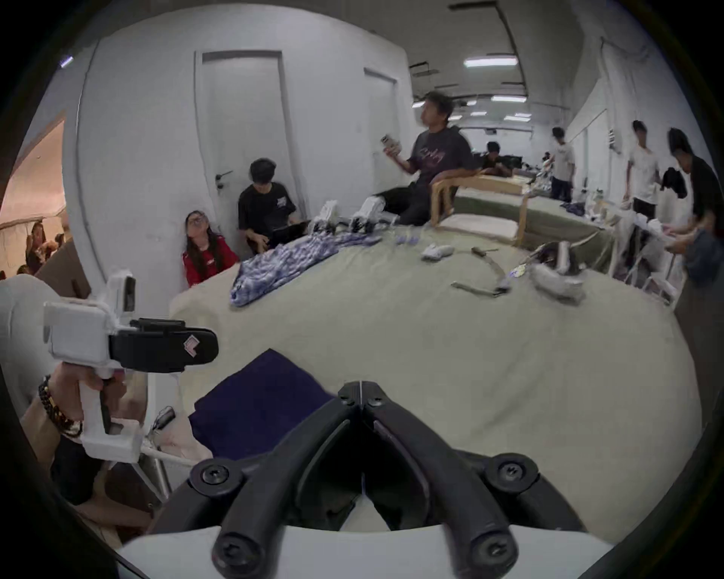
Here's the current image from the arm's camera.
Operator: Where along the depth axis is the point at (444,117), counting from the camera? A rough figure will do.
Robot: 1006 millimetres
Operator: Please estimate how far the point at (444,117) lies from the point at (346,362). A rough figure will do.
Robot: 1486 millimetres
Operator: Say the depth of the point at (364,107). A rough figure will do.
Robot: 2102 millimetres
